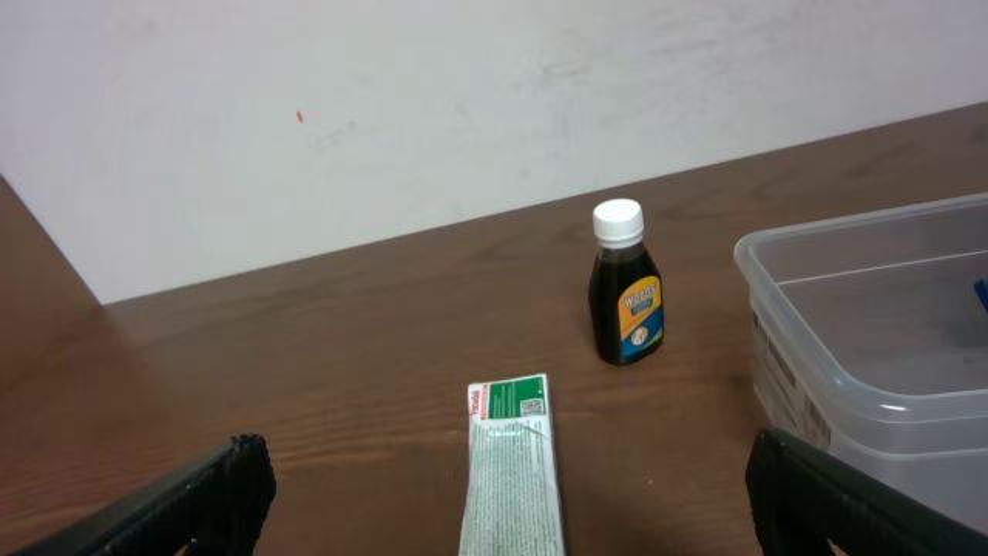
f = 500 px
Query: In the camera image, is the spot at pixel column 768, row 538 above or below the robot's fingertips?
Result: The spot at pixel column 768, row 538 appears below the robot's fingertips in the camera image.
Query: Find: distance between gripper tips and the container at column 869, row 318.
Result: It measures 295 millimeters.
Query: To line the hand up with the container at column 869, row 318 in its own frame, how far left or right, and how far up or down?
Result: Shift 219 millimeters right and 77 millimeters down.
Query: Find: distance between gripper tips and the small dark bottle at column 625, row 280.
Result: It measures 238 millimeters.
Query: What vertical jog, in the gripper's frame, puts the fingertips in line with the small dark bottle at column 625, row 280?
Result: Move the gripper 67 millimeters down.
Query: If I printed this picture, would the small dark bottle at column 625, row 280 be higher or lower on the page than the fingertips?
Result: In the picture, the small dark bottle at column 625, row 280 appears higher than the fingertips.
